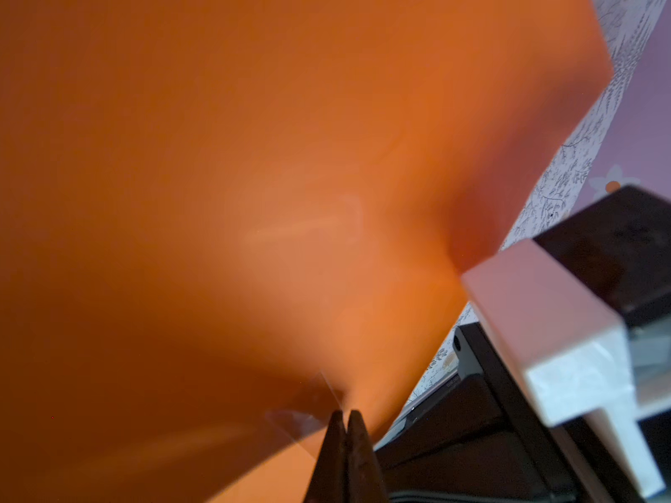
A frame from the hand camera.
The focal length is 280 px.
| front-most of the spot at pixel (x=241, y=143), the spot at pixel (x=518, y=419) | spot at pixel (x=241, y=143) |
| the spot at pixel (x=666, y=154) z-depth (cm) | 40.1 |
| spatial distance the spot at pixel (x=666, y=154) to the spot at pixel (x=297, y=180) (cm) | 62.0 |
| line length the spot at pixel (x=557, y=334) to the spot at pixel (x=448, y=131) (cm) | 4.5 |
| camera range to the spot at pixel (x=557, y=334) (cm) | 5.3 |
